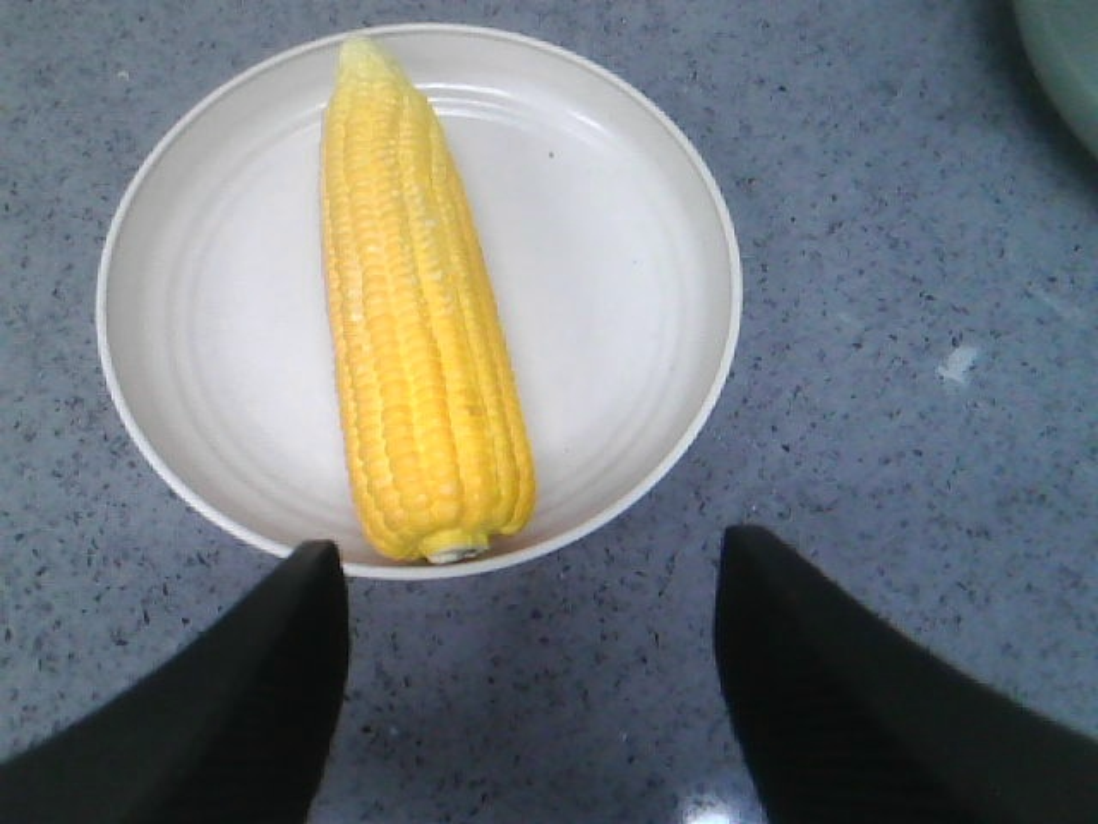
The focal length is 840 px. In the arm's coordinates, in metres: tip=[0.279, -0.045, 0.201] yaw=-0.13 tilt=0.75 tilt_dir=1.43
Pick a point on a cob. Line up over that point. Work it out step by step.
Cob: pixel (440, 464)
Spot straight below the gripper: (512, 644)
Gap right in the picture ≈ -0.019 m
Gap up in the picture ≈ 0.039 m
Picture right, in the arm's axes = (cos(yaw), sin(yaw)) = (cos(-0.13), sin(-0.13)) = (0.992, -0.130)
Picture up, in the arm's axes = (-sin(yaw), cos(yaw)) = (0.130, 0.992)
Move = gap right · picture right + gap up · picture up = -0.019 · (0.992, -0.130) + 0.039 · (0.130, 0.992) = (-0.014, 0.041) m
Goal = tip + move = (0.279, -0.045) + (-0.014, 0.041) = (0.265, -0.004) m
Length of the move = √((-0.014)² + 0.041²) = 0.043 m
Lined up before the move (within 0.02 m)? 0.043 ≥ 0.02, so no
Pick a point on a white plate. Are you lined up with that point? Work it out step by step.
White plate: pixel (604, 222)
Spot straight below the gripper: (512, 644)
Gap right in the picture ≈ 0.030 m
Gap up in the picture ≈ 0.140 m
Picture right, in the arm's axes = (cos(yaw), sin(yaw)) = (cos(-0.13), sin(-0.13)) = (0.992, -0.130)
Picture up, in the arm's axes = (-sin(yaw), cos(yaw)) = (0.130, 0.992)
Move = gap right · picture right + gap up · picture up = 0.030 · (0.992, -0.130) + 0.140 · (0.130, 0.992) = (0.048, 0.135) m
Goal = tip + move = (0.279, -0.045) + (0.048, 0.135) = (0.327, 0.090) m
Length of the move = √(0.048² + 0.135²) = 0.143 m
Lined up (within 0.02 m)? 0.143 ≥ 0.02, so no
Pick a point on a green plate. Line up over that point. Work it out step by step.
Green plate: pixel (1057, 26)
Spot straight below the gripper: (512, 644)
Gap right in the picture ≈ 0.189 m
Gap up in the picture ≈ 0.209 m
Picture right, in the arm's axes = (cos(yaw), sin(yaw)) = (cos(-0.13), sin(-0.13)) = (0.992, -0.130)
Picture up, in the arm's axes = (-sin(yaw), cos(yaw)) = (0.130, 0.992)
Move = gap right · picture right + gap up · picture up = 0.189 · (0.992, -0.130) + 0.209 · (0.130, 0.992) = (0.215, 0.183) m
Goal = tip + move = (0.279, -0.045) + (0.215, 0.183) = (0.494, 0.138) m
Length of the move = √(0.215² + 0.183²) = 0.282 m
Lined up before the move (within 0.02 m)? 0.282 ≥ 0.02, so no
